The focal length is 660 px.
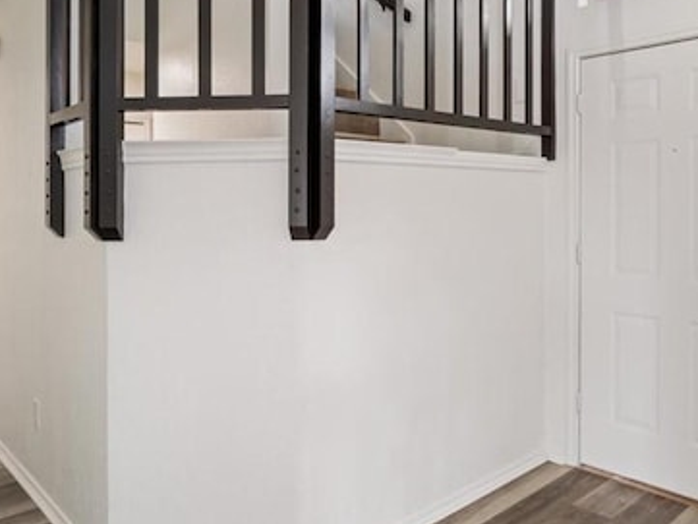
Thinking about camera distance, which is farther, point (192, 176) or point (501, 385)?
point (501, 385)

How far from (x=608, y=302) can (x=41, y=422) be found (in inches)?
99.9

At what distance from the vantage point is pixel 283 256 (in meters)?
2.17

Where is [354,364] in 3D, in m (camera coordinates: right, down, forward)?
(0.02, 0.36, 2.37)

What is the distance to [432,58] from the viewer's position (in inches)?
96.2

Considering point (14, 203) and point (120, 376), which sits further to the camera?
point (14, 203)

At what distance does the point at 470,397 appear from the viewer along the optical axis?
2.82 metres

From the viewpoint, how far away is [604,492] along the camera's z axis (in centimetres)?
290

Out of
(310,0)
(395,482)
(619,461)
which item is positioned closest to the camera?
(310,0)

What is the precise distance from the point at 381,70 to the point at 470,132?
2.25 feet

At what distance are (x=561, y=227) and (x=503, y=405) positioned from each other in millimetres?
872

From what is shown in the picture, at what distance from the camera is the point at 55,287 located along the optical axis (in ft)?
8.91

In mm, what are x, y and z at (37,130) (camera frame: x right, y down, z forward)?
(-1369, -585, 2912)

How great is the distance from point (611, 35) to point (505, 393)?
1.67 metres

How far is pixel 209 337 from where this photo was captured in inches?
87.9

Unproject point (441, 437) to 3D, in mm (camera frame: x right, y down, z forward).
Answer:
(379, 706, 2713)

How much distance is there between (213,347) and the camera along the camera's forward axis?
2235 millimetres

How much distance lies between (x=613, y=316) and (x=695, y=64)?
114cm

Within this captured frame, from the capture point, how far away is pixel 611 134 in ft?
9.45

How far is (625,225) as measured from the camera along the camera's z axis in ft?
9.46

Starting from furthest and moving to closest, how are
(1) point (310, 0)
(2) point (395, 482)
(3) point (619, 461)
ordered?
(3) point (619, 461) → (2) point (395, 482) → (1) point (310, 0)

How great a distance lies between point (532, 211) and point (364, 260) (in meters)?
1.12

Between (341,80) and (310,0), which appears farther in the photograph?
(341,80)
